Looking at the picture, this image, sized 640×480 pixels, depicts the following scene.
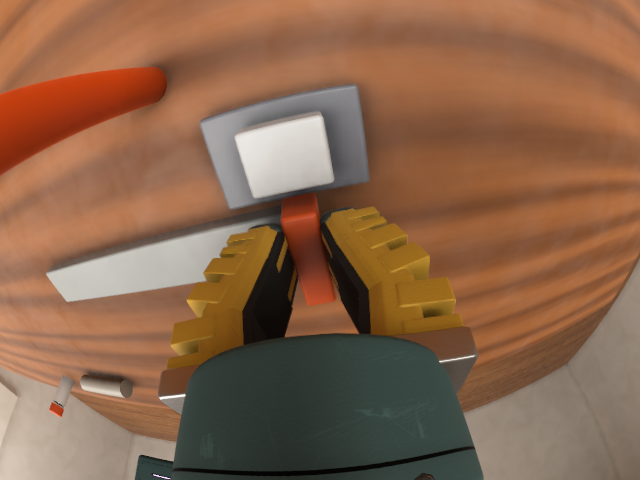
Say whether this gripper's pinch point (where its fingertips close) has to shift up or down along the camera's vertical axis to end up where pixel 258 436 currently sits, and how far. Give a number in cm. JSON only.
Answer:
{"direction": "down", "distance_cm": 1.9}

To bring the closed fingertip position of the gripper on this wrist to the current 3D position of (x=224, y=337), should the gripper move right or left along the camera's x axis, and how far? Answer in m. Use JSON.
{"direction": "left", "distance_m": 0.021}

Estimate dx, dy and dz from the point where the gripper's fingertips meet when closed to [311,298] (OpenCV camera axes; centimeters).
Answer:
(0.1, 2.2, 2.0)

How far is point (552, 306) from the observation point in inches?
9.55

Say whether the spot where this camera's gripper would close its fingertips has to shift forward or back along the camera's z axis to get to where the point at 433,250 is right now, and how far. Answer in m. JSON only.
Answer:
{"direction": "forward", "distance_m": 0.054}

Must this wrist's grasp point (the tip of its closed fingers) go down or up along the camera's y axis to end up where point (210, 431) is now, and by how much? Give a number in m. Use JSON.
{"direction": "down", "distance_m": 0.022}

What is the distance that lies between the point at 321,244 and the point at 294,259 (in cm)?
1.4

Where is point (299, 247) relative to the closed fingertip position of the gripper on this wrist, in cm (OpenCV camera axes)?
(-0.4, -0.5, 0.1)

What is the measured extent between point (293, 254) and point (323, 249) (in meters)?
0.014

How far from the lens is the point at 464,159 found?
13.6cm

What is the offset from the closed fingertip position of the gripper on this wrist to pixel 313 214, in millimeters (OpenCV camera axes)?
(2, -19, -8)

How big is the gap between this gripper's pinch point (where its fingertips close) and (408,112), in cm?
8.7

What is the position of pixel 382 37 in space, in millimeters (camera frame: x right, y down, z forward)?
(29, -93, 98)

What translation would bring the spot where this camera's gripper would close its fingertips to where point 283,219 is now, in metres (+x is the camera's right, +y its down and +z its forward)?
(-0.010, -0.017, -0.007)

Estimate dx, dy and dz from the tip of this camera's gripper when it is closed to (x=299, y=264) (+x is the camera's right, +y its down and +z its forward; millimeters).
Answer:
(-4, 3, 6)

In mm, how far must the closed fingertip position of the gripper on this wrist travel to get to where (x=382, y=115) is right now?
78

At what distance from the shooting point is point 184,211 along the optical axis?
0.142 metres

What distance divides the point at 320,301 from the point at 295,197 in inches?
2.16

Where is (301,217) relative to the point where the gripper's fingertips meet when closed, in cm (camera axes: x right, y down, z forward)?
(-0.3, -1.8, -0.8)

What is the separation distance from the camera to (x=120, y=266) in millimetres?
146
